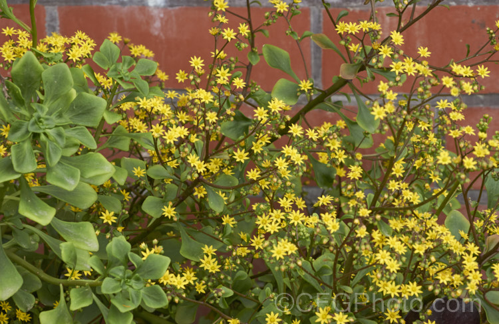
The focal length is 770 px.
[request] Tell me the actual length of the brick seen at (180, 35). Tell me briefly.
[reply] Around 250mm, longest side.
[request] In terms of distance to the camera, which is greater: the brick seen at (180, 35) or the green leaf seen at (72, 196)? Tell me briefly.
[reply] The brick is further away.
